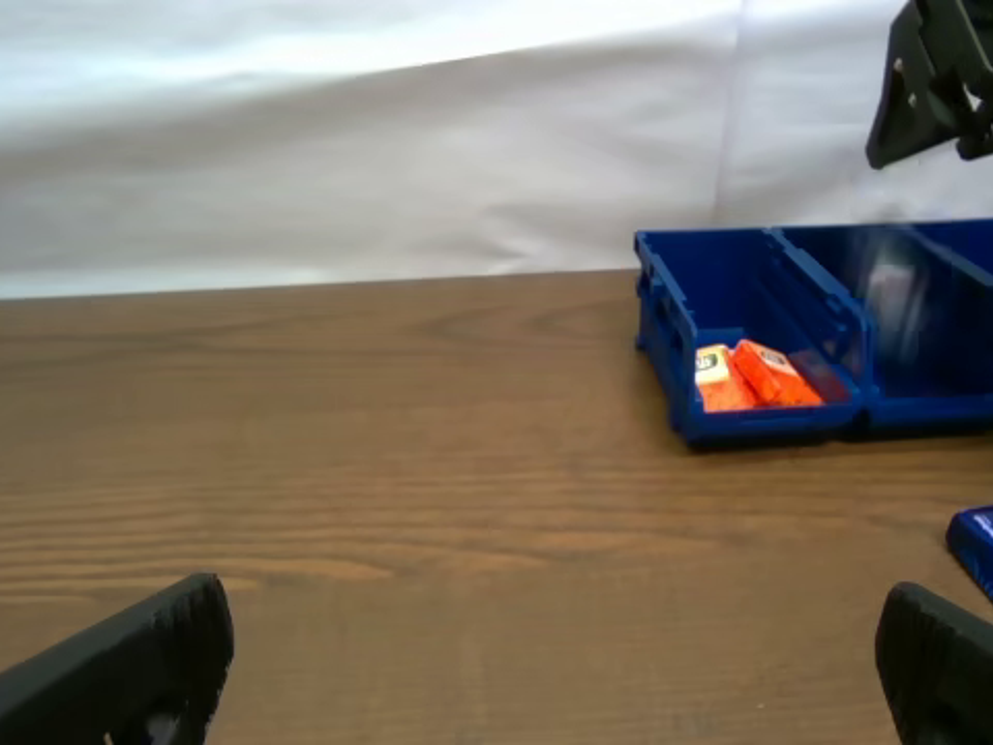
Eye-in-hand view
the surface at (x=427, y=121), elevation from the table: 14 centimetres
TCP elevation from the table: 17 centimetres
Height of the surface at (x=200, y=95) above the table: 16 centimetres
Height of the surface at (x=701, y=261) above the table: 7 centimetres
